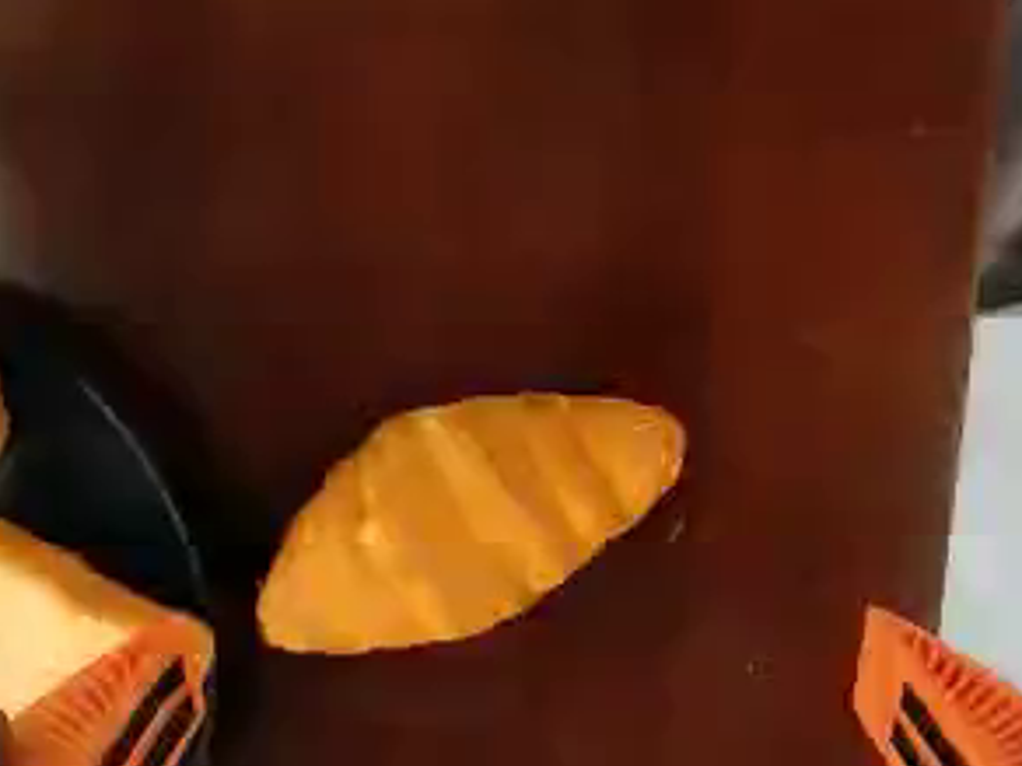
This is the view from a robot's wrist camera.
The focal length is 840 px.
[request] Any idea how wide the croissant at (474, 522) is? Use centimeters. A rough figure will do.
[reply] roughly 7 cm
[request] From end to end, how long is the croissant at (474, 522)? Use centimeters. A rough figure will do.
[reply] Roughly 11 cm at its longest.
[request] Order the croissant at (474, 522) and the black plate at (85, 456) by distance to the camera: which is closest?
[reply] The croissant is the nearer one.
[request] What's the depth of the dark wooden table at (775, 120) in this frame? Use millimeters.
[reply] 245 mm or so.
